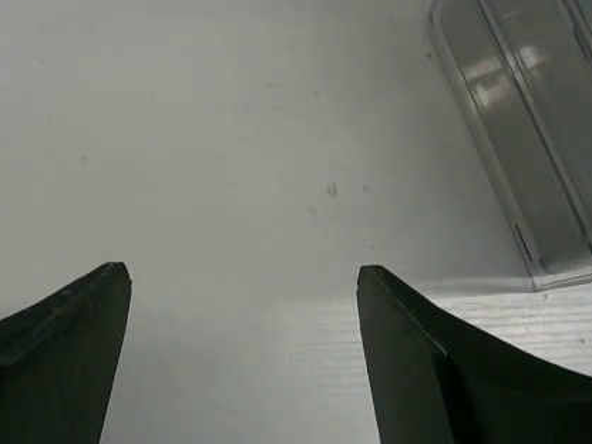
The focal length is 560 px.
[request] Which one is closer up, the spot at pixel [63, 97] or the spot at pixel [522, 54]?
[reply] The spot at pixel [522, 54].
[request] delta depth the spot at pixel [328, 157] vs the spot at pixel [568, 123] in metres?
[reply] 0.068 m.
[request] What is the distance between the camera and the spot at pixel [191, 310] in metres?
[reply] 0.283 m.
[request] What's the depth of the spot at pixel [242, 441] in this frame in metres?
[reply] 0.271 m.
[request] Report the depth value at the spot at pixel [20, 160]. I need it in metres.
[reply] 0.296 m.
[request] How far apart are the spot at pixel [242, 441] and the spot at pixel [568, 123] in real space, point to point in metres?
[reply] 0.207 m.
